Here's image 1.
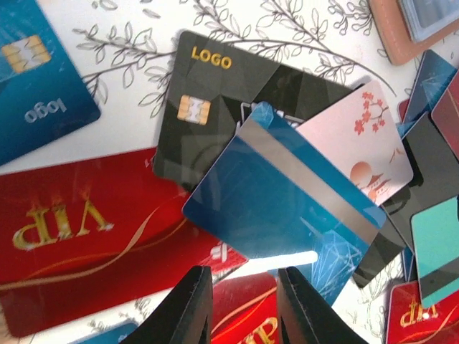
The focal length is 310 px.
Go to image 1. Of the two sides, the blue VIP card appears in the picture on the right.
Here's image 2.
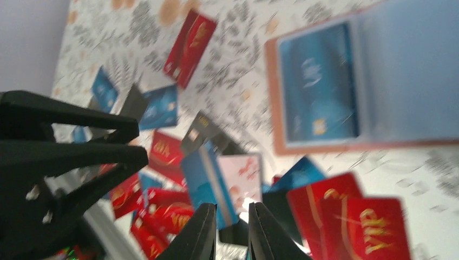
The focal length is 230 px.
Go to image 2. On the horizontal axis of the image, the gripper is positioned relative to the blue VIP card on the right.
